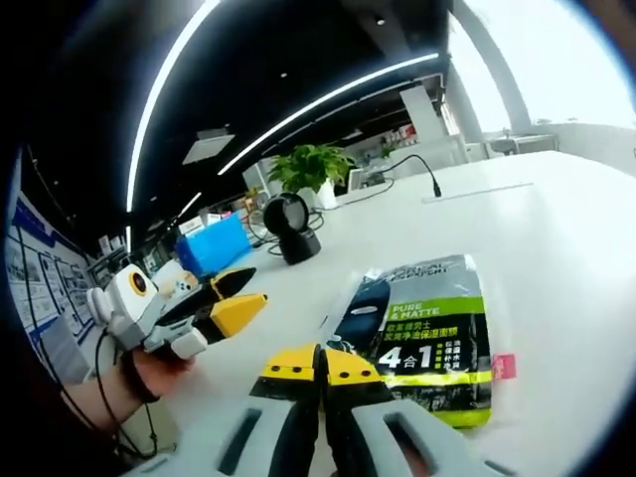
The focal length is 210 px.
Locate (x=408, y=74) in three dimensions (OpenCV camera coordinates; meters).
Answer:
(1.670, -3.679, 3.180)

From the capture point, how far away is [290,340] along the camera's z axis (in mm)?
202

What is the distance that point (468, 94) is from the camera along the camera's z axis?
2498 mm

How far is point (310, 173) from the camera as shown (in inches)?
32.17

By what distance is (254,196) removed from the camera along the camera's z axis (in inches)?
176.41

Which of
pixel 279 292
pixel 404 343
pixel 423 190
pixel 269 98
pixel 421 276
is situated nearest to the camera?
pixel 404 343

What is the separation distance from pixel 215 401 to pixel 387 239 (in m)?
0.336

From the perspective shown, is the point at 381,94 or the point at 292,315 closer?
the point at 292,315

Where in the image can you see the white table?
(556, 238)

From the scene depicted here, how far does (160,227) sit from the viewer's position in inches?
184.40

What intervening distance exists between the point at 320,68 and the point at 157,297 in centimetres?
364.2

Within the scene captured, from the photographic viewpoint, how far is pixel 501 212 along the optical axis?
259 millimetres

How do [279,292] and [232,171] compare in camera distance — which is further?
[232,171]

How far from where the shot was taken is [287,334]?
213 mm

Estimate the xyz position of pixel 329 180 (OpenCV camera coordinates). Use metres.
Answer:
(-0.008, -0.282, 0.893)

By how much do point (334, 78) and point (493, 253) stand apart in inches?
157.20

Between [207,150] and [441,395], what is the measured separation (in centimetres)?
458.1

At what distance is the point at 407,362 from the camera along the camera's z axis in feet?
0.354
